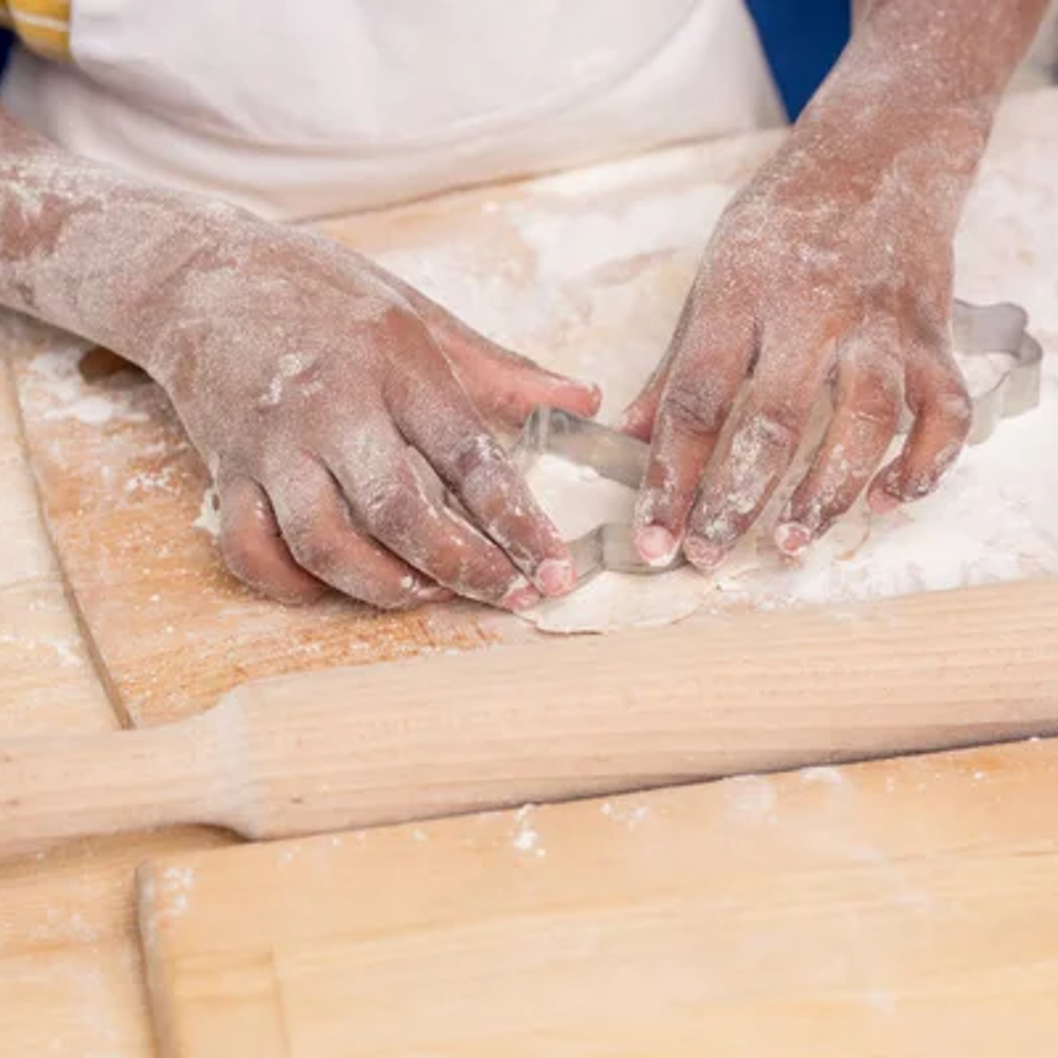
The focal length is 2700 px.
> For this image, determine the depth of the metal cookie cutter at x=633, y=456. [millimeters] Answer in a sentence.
The metal cookie cutter at x=633, y=456 lies at roughly 1008 millimetres from the camera.
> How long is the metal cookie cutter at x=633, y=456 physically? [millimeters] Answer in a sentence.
The longest side of the metal cookie cutter at x=633, y=456 is approximately 200 millimetres.
